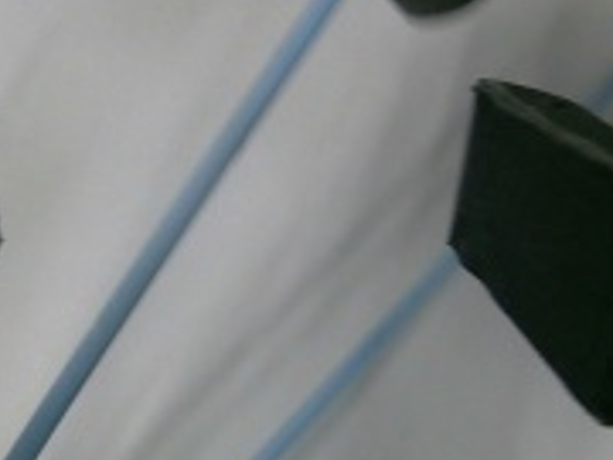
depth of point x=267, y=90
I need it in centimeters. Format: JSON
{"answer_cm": 24.5}
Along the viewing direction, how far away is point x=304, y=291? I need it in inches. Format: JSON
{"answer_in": 9.0}
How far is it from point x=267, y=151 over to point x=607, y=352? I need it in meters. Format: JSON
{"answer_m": 0.164}
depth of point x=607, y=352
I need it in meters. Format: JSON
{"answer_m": 0.089}
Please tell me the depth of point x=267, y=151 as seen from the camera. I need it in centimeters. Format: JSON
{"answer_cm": 24.2}
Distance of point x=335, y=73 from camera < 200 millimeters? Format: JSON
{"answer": false}
